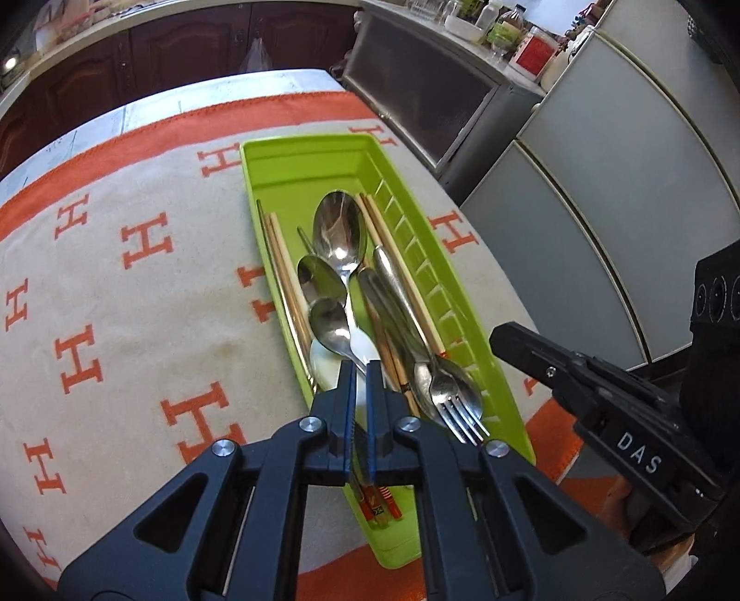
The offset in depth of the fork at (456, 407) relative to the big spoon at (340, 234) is -2.7 centimetres.
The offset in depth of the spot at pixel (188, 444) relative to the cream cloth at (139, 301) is -2.6 centimetres.
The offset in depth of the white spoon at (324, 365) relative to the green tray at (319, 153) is -6.5 centimetres.
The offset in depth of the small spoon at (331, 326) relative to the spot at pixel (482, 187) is -43.4 centimetres.
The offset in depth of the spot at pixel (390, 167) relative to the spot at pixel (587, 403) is 14.8 centimetres.
